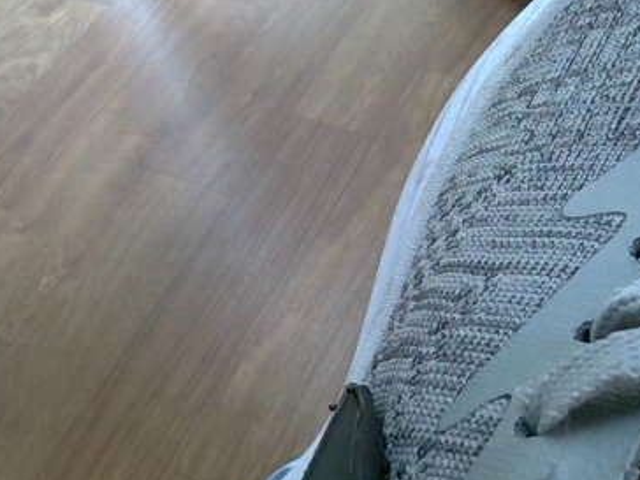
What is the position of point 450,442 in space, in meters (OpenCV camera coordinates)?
(0.015, 0.023, 0.080)

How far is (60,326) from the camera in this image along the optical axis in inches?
25.51

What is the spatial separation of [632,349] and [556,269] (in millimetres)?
19

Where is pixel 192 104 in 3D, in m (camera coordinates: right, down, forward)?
(-0.147, -0.156, 0.814)

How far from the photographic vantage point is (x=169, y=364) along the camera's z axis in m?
0.618

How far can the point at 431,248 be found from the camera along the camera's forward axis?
0.353 ft

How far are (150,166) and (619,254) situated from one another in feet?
2.347

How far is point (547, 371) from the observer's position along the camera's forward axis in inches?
3.07

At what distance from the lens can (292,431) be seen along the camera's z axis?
57.0 centimetres

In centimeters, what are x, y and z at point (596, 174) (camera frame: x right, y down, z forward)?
(3.8, -0.9, 9.7)

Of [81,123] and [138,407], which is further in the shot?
[81,123]

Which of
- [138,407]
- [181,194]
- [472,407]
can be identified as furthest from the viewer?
[181,194]

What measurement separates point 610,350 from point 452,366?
2.2 centimetres

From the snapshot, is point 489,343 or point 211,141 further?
point 211,141

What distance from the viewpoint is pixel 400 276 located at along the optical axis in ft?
0.366

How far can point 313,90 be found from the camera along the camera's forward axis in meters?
0.813

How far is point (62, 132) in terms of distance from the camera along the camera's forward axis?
80.4cm

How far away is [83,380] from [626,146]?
59.1cm

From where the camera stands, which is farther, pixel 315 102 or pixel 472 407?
pixel 315 102

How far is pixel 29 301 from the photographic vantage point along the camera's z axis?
2.192 feet

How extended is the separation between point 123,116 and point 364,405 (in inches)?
30.41

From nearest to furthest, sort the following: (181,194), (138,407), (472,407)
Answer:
(472,407), (138,407), (181,194)
